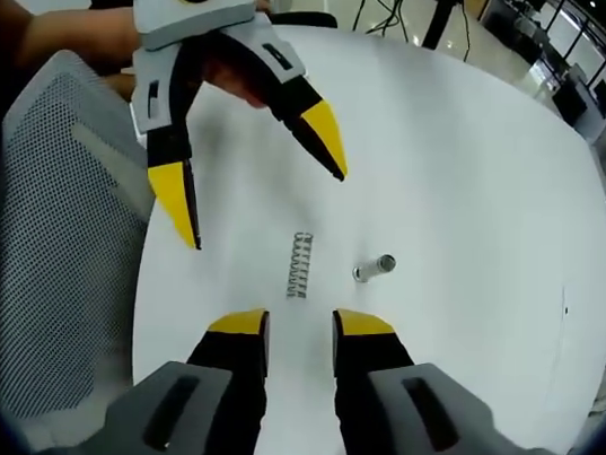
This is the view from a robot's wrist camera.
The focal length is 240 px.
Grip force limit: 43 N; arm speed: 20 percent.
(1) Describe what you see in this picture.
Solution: A metal spring and a short metal cylindrical part lie on a white table, with yellow-tipped black gripper fingers at the bottom, another similar gripper held at the upper left, and a grey mesh chair at the left.
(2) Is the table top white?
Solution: Yes, it's white.
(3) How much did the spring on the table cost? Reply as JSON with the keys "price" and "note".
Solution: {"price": null, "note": "The price can't be told from the photo."}
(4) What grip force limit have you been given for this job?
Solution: The grip force limit is 43 N.
(5) I'm trying to figure out if the pin at column 374, row 270 or the spring at column 300, row 264 is closer to the camera. Which?
Solution: pin
(6) What's the camera depth reading for the spot at column 447, row 342? (Unit: centimetres) Leave out the unit.
Solution: 17.8
